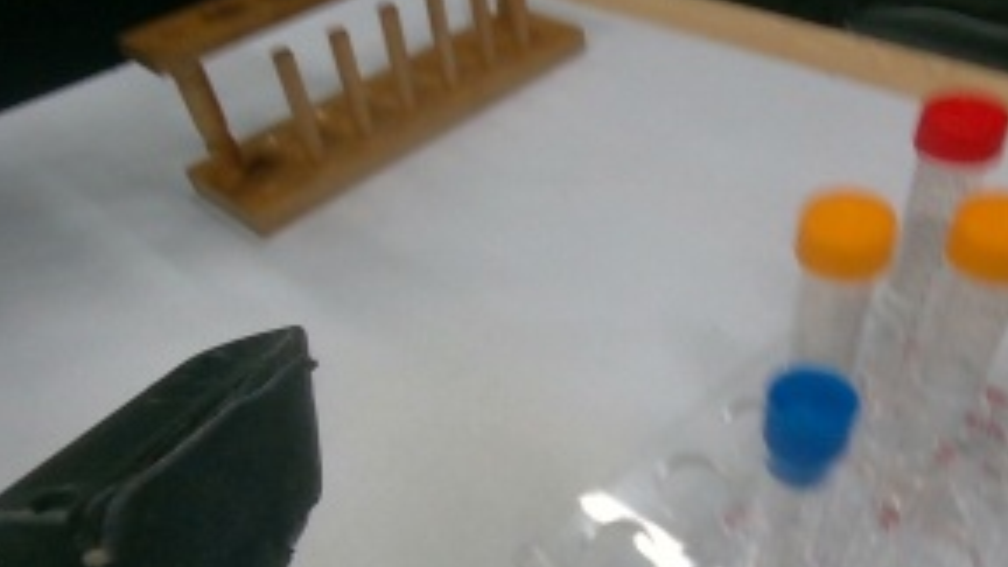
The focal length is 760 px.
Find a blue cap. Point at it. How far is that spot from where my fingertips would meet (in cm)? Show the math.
Where the fingertips would meet: at (667, 358), depth ≈ 11.2 cm
Blue cap: at (813, 407), depth ≈ 13.1 cm
Forward = object depth - fingertip depth = 13.1 - 11.2 = 1.9 cm
Right of the fingertips ≈ 2.7 cm
Down from the fingertips ≈ 1.0 cm
Total distance = √(forward² + right² + down²) = √(1.9² + 2.7² + 1.0²) = 3.4 cm
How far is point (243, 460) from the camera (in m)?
0.07
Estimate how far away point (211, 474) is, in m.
0.07
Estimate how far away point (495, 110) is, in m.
0.44
